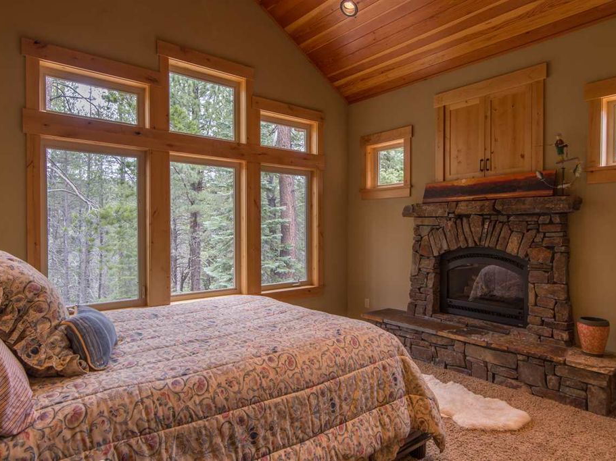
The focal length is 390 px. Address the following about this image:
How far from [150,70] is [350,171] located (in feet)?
8.80

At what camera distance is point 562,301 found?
3.25 m

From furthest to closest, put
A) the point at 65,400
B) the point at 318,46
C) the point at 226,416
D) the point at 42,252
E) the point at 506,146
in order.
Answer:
1. the point at 318,46
2. the point at 506,146
3. the point at 42,252
4. the point at 226,416
5. the point at 65,400

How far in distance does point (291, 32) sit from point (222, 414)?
419 centimetres

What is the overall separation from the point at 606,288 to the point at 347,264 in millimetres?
2722

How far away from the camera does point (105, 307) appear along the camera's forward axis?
323cm

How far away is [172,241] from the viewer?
12.0 ft

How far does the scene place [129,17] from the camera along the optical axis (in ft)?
10.9

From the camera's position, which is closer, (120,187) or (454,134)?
(120,187)

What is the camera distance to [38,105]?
9.47 ft

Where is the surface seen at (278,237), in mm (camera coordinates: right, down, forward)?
(-351, 79, 4494)

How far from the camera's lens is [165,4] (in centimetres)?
351

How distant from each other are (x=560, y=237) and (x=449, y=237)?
97 centimetres

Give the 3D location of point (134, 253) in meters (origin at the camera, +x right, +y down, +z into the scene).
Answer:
(-1.57, 0.21, 3.42)

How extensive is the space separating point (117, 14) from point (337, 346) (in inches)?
130

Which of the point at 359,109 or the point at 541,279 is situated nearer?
the point at 541,279

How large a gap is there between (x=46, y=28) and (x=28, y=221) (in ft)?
4.93

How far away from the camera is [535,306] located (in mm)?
3388

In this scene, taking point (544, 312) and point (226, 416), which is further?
point (544, 312)

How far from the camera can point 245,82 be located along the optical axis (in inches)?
160

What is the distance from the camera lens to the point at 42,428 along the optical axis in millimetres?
1128

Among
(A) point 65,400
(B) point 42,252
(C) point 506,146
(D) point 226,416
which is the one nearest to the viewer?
(A) point 65,400

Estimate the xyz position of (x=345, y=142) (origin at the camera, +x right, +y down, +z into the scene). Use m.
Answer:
(0.49, -1.16, 5.09)
